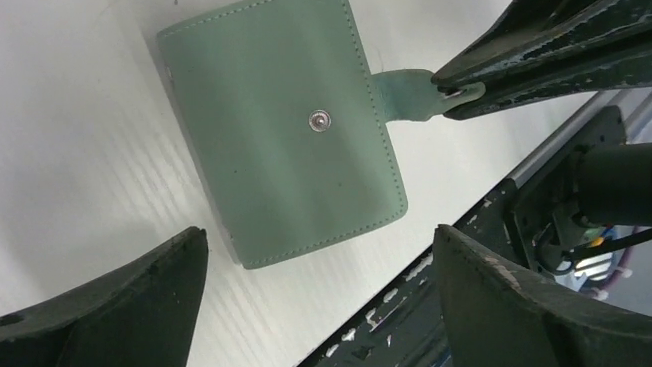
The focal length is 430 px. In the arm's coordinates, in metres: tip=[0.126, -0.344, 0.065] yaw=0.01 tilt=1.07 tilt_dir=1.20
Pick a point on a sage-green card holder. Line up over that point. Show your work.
Sage-green card holder: pixel (287, 108)
Going straight down, the gripper lands at: (270, 232)
Offset right in the picture ≈ 0.000 m
Offset up in the picture ≈ 0.049 m
Picture right, in the arm's axes = (cos(yaw), sin(yaw)) = (cos(0.01), sin(0.01)) = (1.000, 0.010)
Picture up, in the arm's axes = (-sin(yaw), cos(yaw)) = (-0.010, 1.000)
Move = offset right * picture right + offset up * picture up = 0.000 * (1.000, 0.010) + 0.049 * (-0.010, 1.000) = (0.000, 0.049) m
New position = tip + move = (0.126, -0.344) + (0.000, 0.049) = (0.126, -0.295) m
Length of the move = sqrt(0.000^2 + 0.049^2) = 0.049 m
Lined up before the move (within 0.02 m)? 0.049 >= 0.02, so no
